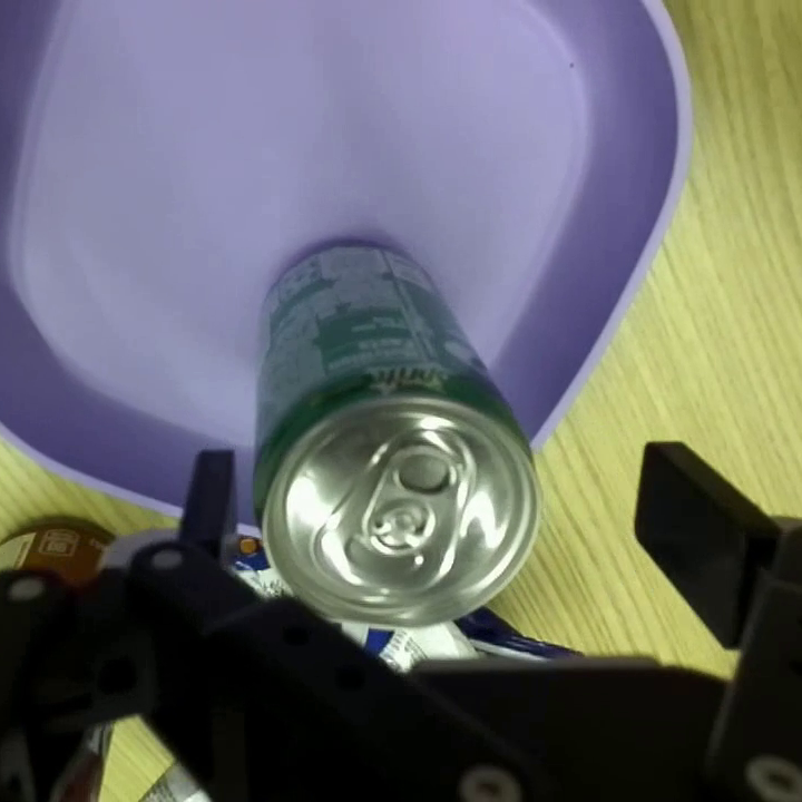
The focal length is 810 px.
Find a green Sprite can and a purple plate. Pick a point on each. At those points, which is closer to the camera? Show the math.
Green Sprite can: at (395, 477), depth ~ 15.4 cm
Purple plate: at (183, 137), depth ~ 22.9 cm
Comparison: 15.4 < 22.9
Closer to the camera: green Sprite can
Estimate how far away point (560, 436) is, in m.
0.28
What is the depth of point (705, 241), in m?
0.25
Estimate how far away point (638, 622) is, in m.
0.31
